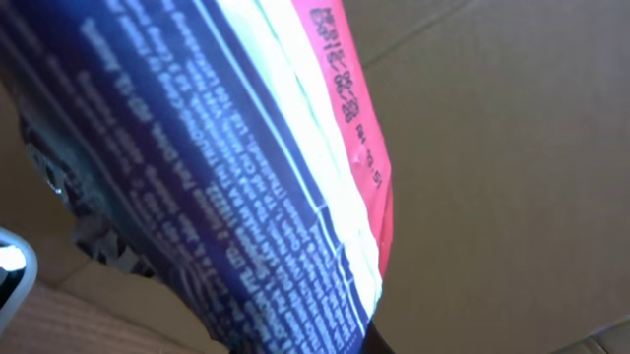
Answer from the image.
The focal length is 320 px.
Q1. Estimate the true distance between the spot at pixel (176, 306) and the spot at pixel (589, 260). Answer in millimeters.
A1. 542

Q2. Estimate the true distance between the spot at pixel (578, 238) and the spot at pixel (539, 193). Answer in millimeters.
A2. 131

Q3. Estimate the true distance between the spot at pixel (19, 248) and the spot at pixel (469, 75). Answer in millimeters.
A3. 325

